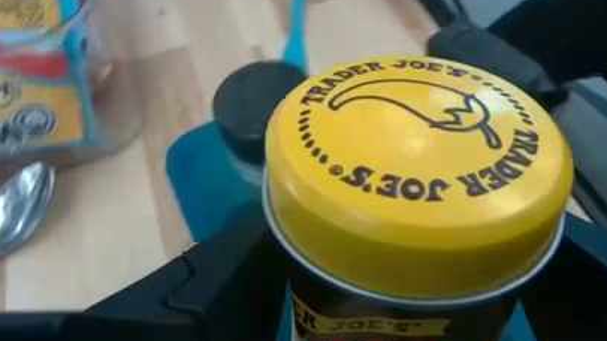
Q: Which way should a virtual pan shift the view, right or left, so that the yellow lid drifts toward the centre?
A: right
Q: If the black cap @ <259, 84> and the yellow lid were slid sideways until both sat on one line of sight from the camera, which would be hidden behind the other, the black cap @ <259, 84> or the yellow lid?
A: the black cap
Q: If someone at the camera is told to take the rightmost of the two, which do they pick, the black cap @ <259, 84> or the yellow lid?
A: the yellow lid
Q: Flicking between left and right images of a stereo camera here, which would appear to jump more: the yellow lid or the black cap @ <259, 84>?
A: the yellow lid
Q: If you read the image row by row starting at the bottom edge, which of the yellow lid or the black cap @ <259, 84> comes up first?
A: the yellow lid
